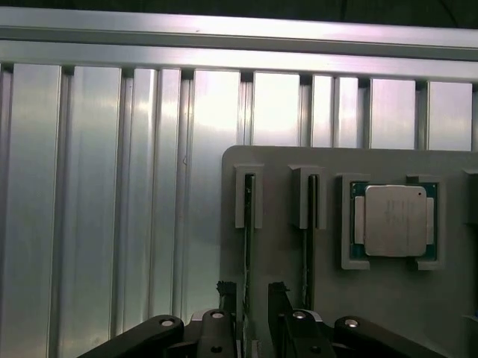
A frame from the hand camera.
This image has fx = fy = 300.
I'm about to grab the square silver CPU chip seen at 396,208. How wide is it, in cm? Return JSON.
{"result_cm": 3.8}
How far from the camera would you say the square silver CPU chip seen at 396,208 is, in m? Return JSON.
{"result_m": 0.175}
